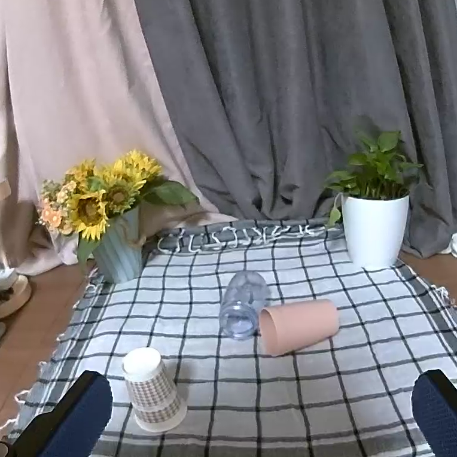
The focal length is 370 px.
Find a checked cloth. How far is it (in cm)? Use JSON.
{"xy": [314, 430], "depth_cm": 40.9}
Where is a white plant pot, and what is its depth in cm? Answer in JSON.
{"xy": [374, 225], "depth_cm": 68.6}
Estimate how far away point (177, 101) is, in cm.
75.5
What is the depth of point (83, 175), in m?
0.651
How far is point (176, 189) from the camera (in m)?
0.791
